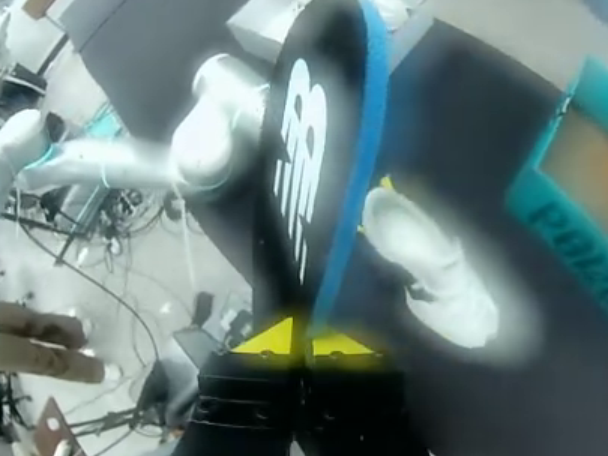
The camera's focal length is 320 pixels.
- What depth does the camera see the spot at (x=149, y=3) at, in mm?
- 961 mm
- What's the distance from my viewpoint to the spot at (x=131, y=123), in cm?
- 78.9 cm
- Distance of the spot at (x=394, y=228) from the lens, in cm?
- 44.0 cm
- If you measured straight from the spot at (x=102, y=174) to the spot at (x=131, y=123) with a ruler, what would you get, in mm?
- 377 mm
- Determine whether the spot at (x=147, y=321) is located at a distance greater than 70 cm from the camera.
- yes
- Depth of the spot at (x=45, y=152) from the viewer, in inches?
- 17.9 in
